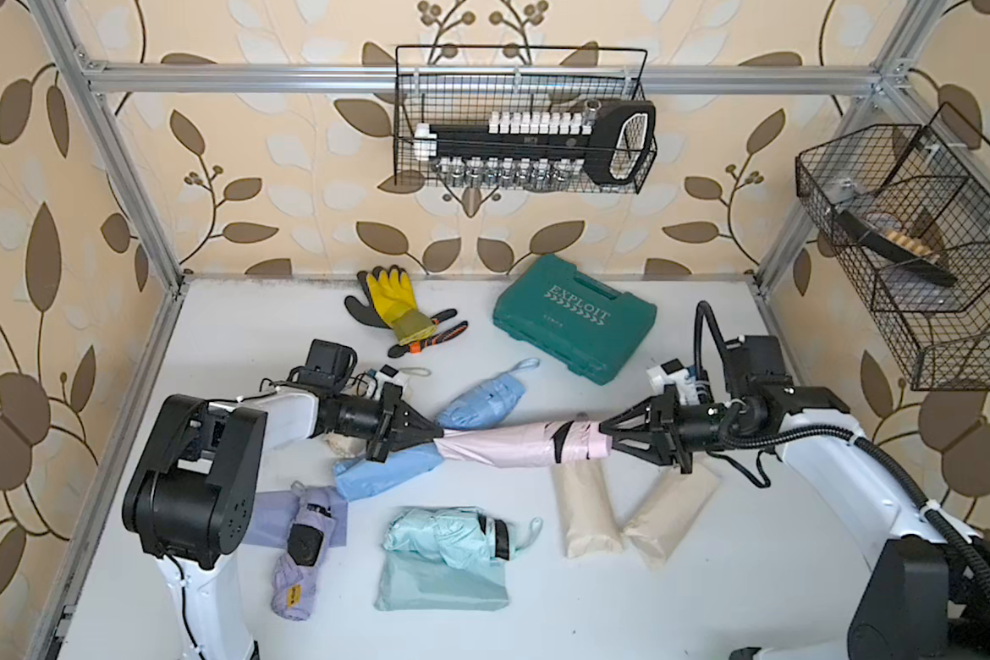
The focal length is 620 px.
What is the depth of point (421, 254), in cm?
122.8
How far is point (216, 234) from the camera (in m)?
1.19
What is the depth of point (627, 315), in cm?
111.1
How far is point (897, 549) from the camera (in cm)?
43.8
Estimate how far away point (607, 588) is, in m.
0.87
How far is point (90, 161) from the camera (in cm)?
100.2
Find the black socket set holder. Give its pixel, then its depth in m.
(608, 141), 0.853 m
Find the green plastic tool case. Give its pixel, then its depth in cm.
(547, 305), 112.5 cm
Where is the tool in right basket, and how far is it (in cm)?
(893, 246), 75.2 cm
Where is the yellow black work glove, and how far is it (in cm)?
(387, 300), 115.9 cm
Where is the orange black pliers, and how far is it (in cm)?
(398, 349), 110.6 cm
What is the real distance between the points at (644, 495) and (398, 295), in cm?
55.4
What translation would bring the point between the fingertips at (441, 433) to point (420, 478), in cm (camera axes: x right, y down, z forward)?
-3.2, 7.8, 5.9
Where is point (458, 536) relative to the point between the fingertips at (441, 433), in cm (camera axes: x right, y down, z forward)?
2.2, 13.5, -4.4
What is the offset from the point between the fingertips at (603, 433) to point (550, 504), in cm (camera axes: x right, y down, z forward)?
-4.9, 12.3, 11.2
